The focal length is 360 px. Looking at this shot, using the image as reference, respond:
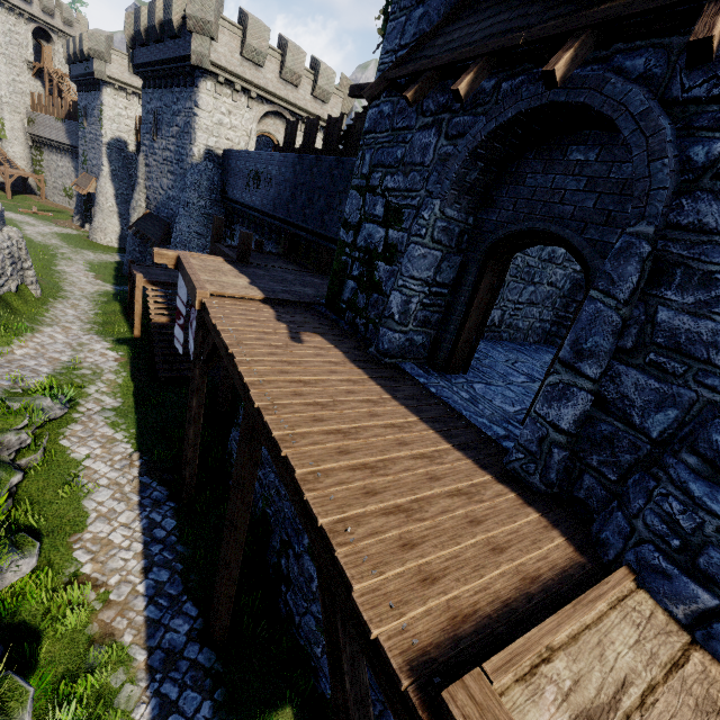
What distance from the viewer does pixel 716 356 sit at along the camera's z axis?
3148 mm

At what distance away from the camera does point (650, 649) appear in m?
2.54

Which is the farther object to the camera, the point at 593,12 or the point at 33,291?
the point at 33,291

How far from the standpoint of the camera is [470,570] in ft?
9.69

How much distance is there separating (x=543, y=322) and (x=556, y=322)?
0.62m

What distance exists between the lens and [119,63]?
3114 centimetres

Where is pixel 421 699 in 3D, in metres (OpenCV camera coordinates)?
(0.35, 1.93, 2.05)

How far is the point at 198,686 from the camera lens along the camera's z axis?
640 centimetres

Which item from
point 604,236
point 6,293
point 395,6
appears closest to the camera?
point 604,236

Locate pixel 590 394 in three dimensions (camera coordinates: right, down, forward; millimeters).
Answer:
(2501, 373, 3914)

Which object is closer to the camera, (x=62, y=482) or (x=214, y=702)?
(x=214, y=702)

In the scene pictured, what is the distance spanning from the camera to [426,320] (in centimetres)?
680

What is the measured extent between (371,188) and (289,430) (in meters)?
5.72

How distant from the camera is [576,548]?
139 inches

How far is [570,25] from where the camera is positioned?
351cm

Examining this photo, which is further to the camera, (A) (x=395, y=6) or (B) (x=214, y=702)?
(A) (x=395, y=6)

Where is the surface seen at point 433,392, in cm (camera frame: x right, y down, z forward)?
(129, 56, 631)

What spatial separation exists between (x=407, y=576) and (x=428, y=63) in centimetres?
639

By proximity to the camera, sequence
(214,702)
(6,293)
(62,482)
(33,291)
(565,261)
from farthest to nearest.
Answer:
(33,291), (6,293), (565,261), (62,482), (214,702)

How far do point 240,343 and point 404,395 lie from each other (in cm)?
283

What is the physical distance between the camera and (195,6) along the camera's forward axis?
58.7ft

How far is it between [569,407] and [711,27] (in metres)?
3.21

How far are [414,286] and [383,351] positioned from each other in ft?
4.38
